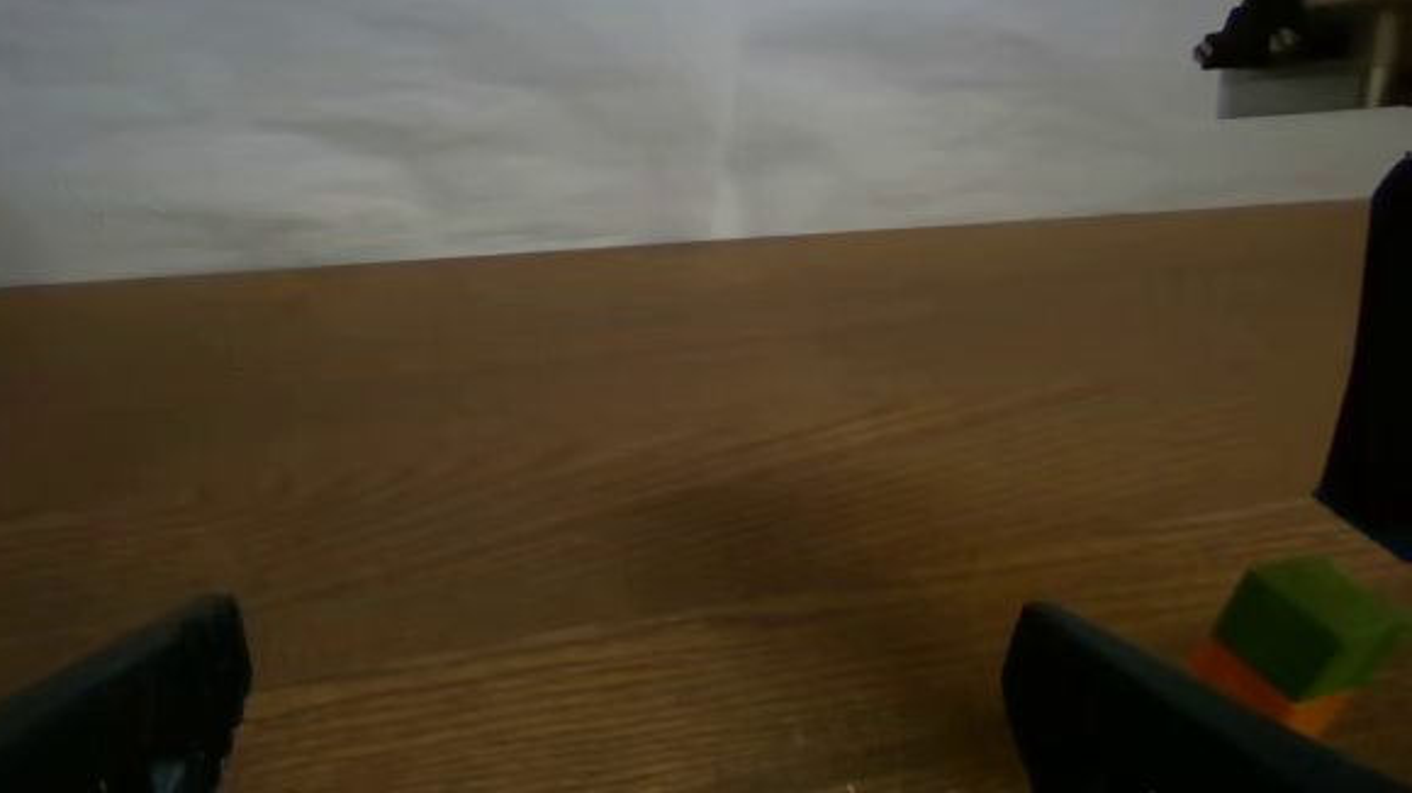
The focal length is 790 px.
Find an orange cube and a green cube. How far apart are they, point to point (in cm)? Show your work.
Orange cube: at (1254, 677), depth ≈ 22.5 cm
Green cube: at (1308, 619), depth ≈ 21.0 cm
Gap in the image plane ≈ 2.2 cm
Depth gap = 22.5 − 21.0 = 1.5 cm
Straight-line distance = √(gap in the image plane² + depth gap²) = √(2.2² + 1.5²) = 2.7 cm
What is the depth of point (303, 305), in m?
0.557
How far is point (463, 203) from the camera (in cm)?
62.0
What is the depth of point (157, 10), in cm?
49.8
